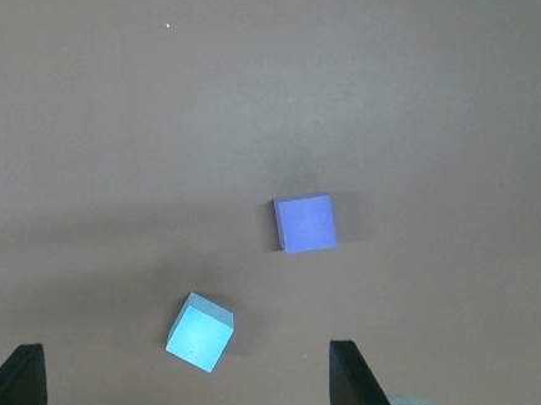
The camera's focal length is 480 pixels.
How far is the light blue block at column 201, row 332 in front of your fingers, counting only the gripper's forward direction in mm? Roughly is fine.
377
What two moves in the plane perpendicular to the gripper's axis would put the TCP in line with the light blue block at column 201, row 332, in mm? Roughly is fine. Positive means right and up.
(-7, -166)
